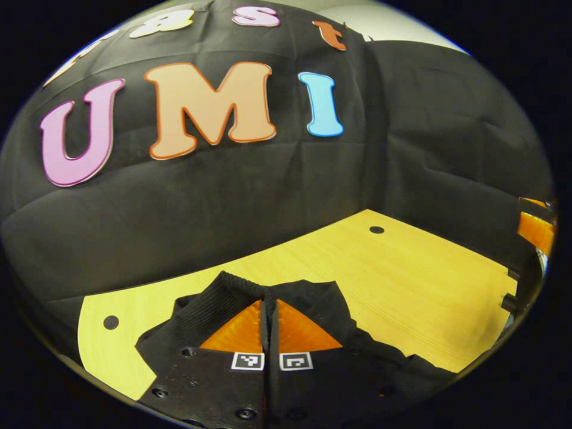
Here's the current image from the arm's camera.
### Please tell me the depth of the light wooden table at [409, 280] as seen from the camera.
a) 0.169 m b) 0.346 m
b

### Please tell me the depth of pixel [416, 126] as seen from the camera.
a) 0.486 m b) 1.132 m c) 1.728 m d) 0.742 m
a

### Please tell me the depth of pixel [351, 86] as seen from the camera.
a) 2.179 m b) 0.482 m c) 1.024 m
b

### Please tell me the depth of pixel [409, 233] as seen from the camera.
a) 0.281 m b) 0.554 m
b

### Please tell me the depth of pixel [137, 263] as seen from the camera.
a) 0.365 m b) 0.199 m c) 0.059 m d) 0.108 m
a

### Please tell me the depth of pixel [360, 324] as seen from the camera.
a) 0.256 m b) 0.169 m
a

